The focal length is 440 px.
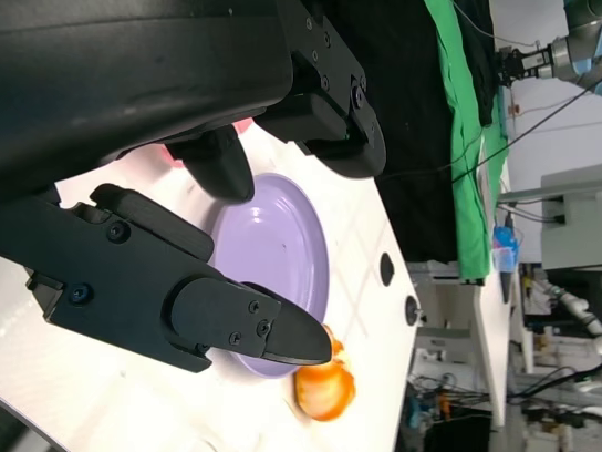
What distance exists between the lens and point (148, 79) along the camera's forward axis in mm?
63

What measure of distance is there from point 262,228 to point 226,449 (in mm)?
203

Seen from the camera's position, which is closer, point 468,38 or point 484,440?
point 468,38

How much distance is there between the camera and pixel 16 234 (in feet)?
0.232

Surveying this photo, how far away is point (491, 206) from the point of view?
4.288ft

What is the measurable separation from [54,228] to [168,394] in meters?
0.294

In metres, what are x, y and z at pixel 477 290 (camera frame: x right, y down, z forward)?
(0.477, 0.175, 1.189)

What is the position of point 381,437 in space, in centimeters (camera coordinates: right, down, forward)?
(12.2, 32.0, 67.4)

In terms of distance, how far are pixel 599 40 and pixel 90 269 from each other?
4.671ft

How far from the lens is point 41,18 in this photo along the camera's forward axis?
5.1 cm

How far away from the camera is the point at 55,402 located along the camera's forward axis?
260 millimetres

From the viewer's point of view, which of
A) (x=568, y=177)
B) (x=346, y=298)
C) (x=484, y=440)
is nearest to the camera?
(x=346, y=298)

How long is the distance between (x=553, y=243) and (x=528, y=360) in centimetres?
200.7

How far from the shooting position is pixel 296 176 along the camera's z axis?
0.524 m

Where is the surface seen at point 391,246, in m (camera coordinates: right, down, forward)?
(0.161, 0.036, 0.786)

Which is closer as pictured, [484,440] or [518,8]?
[518,8]

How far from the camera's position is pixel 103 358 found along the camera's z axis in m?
0.289

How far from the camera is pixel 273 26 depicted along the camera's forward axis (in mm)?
86

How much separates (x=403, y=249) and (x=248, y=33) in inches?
43.24

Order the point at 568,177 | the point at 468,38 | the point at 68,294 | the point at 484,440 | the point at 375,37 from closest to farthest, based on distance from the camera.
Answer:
the point at 68,294
the point at 375,37
the point at 468,38
the point at 568,177
the point at 484,440

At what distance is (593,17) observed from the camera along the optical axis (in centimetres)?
108.8

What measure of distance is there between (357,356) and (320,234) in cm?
21.9
